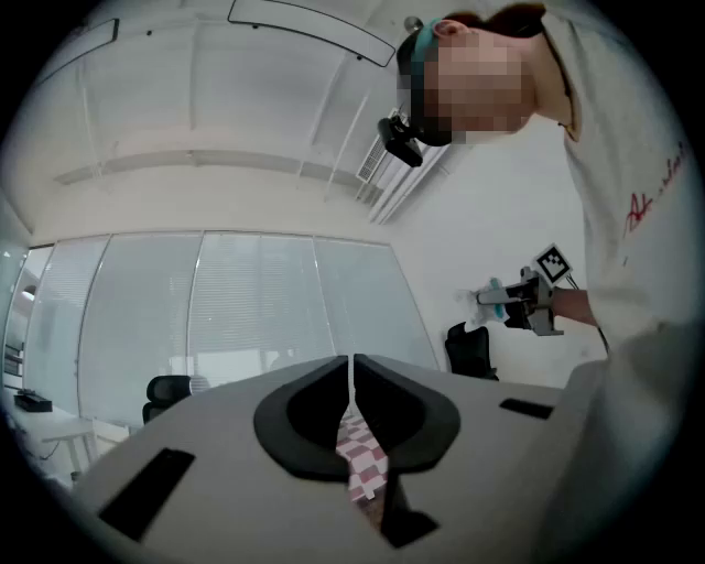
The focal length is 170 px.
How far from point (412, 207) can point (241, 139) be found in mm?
2481

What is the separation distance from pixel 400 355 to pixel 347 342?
58.2 cm

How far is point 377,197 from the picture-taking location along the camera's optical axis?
2449 mm

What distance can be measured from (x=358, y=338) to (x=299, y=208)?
1586 millimetres

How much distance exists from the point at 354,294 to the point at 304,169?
189.9cm

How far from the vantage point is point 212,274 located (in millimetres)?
1103

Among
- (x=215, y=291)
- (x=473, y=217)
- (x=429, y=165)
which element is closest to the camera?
(x=215, y=291)

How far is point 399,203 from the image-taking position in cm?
214.3

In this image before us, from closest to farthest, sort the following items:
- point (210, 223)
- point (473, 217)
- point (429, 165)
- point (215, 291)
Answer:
point (215, 291), point (210, 223), point (473, 217), point (429, 165)

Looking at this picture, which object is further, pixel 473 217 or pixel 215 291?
pixel 473 217

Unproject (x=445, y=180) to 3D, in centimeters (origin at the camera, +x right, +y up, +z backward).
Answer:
(124.2, 131.9, -183.8)

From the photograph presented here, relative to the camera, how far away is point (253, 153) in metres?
1.621

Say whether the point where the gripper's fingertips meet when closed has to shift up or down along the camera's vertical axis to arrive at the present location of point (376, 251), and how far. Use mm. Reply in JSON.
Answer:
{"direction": "up", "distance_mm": 408}

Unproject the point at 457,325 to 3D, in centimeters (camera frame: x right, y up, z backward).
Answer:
(118.6, -51.8, -164.4)

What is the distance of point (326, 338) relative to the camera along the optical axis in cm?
130.5

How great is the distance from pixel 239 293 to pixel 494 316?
1461 millimetres

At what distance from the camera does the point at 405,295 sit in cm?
193.7

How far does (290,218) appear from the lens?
171.1cm

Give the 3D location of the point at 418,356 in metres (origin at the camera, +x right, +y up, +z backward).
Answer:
(0.705, -0.820, -1.607)

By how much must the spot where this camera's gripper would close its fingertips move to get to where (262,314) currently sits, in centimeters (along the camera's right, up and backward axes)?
(-69.0, -21.6, -106.1)

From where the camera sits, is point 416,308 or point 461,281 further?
point 416,308

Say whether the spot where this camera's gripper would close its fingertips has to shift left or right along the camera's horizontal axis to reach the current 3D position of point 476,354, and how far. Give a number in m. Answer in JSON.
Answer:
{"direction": "right", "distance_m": 1.264}

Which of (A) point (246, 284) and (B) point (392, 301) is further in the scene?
(B) point (392, 301)

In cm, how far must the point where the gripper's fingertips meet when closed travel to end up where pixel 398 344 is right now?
164.4

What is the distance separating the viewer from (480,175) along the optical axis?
140.6 cm

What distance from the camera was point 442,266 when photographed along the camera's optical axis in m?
1.821

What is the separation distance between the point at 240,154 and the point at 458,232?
2.825 metres
